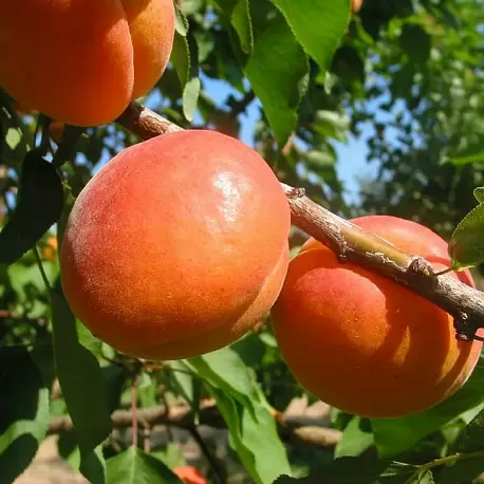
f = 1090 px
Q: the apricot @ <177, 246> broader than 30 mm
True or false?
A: True.
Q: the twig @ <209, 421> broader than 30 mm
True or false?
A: False.
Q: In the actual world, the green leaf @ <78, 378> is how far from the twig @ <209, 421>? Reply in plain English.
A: Approximately 173 mm.
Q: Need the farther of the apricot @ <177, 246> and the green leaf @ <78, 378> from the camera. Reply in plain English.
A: The more distant is the green leaf.
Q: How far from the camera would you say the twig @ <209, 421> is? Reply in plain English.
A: The depth is 471 mm.
